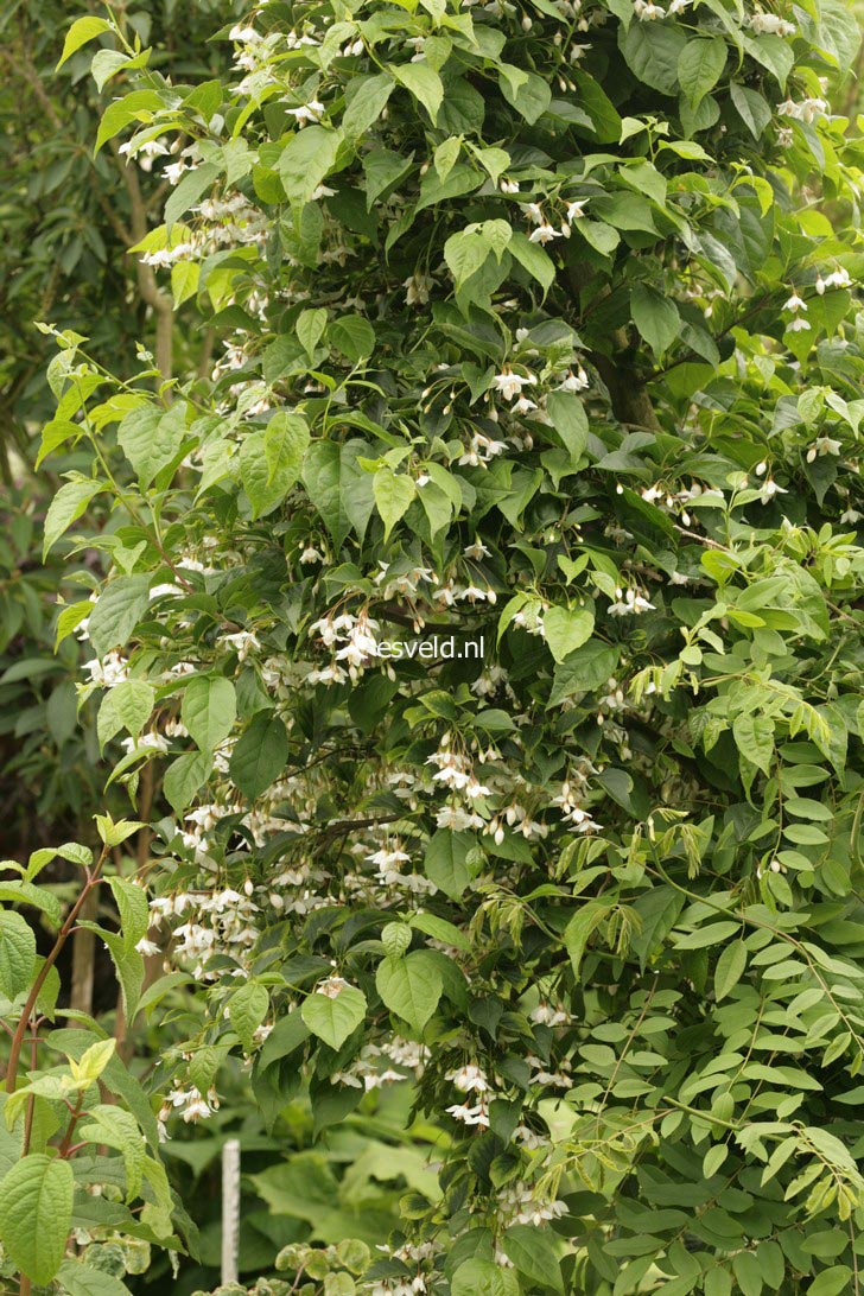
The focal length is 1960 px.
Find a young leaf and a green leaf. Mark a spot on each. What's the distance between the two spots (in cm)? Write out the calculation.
Young leaf: pixel (259, 756), depth ≈ 183.4 cm
Green leaf: pixel (340, 487), depth ≈ 172.3 cm
Difference across the image ≈ 25.6 cm
Depth difference = 183.4 − 172.3 = 11.1 cm
Straight-line distance = √(difference across the image² + depth difference²) = √(25.6² + 11.1²) = 27.9 cm
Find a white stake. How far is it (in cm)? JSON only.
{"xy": [229, 1211], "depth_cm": 249.9}
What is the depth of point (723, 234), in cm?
190.0
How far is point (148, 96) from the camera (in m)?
1.850
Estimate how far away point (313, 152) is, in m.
1.731
